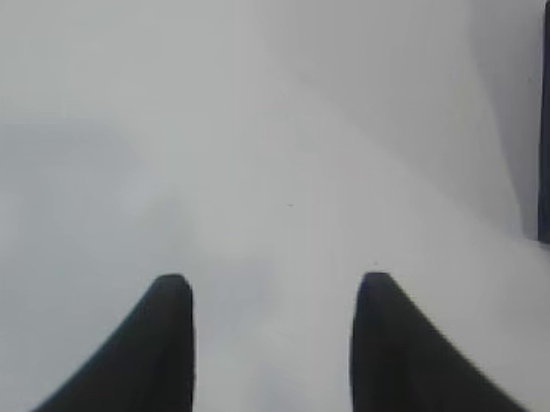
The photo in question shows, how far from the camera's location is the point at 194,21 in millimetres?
499

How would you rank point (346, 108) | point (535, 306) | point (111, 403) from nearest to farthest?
point (111, 403) → point (535, 306) → point (346, 108)

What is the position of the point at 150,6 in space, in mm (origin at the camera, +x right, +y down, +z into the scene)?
(-86, -138, 506)

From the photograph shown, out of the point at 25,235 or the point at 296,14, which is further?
the point at 296,14

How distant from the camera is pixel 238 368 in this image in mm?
373

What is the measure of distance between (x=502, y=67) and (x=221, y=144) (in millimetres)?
196

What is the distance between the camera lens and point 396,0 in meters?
0.521

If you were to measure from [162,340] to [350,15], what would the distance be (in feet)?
1.462

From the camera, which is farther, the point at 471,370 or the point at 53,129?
the point at 53,129

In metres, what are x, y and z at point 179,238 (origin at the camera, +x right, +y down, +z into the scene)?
(-0.052, 0.018, 0.408)

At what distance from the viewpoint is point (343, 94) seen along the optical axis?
470 millimetres

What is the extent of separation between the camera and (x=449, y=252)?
414 mm

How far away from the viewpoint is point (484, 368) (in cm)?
38.1

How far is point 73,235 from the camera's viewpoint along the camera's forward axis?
1.329 ft

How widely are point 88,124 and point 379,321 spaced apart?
0.373 m

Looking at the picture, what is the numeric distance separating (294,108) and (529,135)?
0.145 metres

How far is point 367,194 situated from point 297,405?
4.99 inches

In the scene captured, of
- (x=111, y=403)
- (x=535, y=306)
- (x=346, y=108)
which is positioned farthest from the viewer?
(x=346, y=108)

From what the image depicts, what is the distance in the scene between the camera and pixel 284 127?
453mm

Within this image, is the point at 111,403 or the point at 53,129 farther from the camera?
the point at 53,129

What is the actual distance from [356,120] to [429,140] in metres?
0.045

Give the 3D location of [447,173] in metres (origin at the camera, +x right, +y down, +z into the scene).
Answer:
(0.102, -0.019, 0.442)

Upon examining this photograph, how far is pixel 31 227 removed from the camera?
406 millimetres
